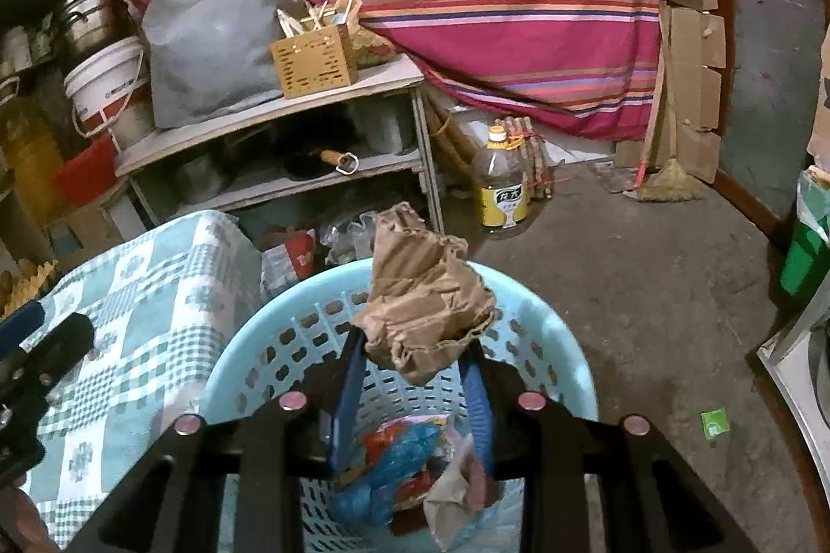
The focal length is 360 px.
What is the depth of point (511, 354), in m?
0.266
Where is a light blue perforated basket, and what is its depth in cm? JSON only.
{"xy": [548, 353], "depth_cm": 21.7}
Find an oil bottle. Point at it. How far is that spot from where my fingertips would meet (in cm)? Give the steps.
Where the fingertips would meet: pixel (413, 339), depth ≈ 12.9 cm
Oil bottle: pixel (497, 164), depth ≈ 97.9 cm
Forward = object depth - fingertip depth = 97.9 - 12.9 = 85.0 cm
Right of the fingertips ≈ 24.6 cm
Down from the fingertips ≈ -25.3 cm
Total distance = sqrt(forward^2 + right^2 + down^2) = sqrt(85.0^2 + 24.6^2 + (-25.3)^2) = 92.0 cm
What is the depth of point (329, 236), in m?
0.956
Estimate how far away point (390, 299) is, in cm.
11.8
